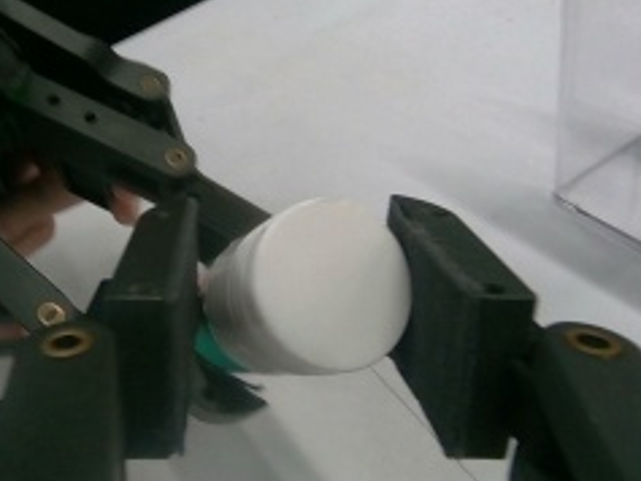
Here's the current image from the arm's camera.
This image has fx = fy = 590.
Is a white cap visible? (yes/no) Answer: yes
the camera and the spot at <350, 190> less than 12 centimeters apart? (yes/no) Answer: no
